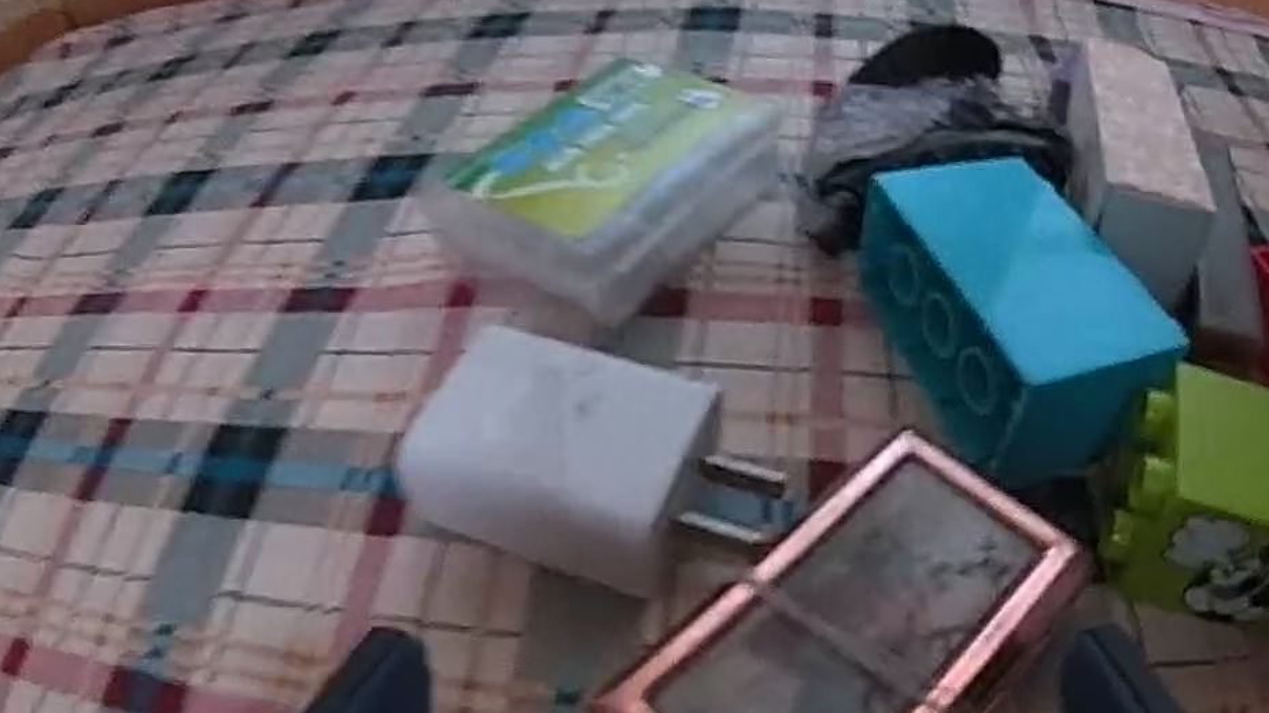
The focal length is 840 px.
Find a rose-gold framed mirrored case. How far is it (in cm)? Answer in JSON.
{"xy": [851, 662], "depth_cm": 11.5}
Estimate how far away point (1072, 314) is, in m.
0.143
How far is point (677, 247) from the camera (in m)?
0.182
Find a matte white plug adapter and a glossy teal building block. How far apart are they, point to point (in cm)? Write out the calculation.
Matte white plug adapter: at (563, 457), depth ≈ 13.4 cm
Glossy teal building block: at (1022, 313), depth ≈ 14.3 cm
Difference in the image plane ≈ 8.3 cm
Depth difference = 14.3 - 13.4 = 0.9 cm
Distance = sqrt(difference in the image plane^2 + depth difference^2) = sqrt(8.3^2 + 0.9^2) = 8.3 cm
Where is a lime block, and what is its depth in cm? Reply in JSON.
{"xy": [1242, 498], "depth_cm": 11.6}
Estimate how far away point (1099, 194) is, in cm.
16.2
